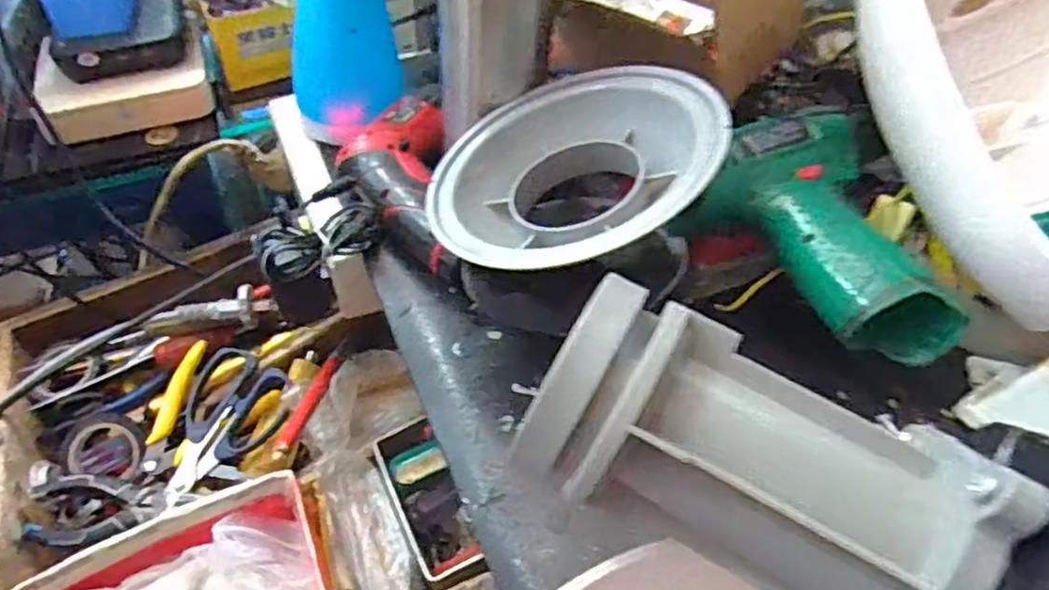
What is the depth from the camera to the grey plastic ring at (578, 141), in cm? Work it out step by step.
Edge pixels: (430, 228), (729, 108)
Actual span across the view ≈ 17.5 cm
Apparent span = √((729 - 430)² + (228 - 108)²) = 322 px
Focal length ≈ 710 px
Depth = focal length × actual span / apparent span = 710 × 17.5 / 322 = 38.6 cm
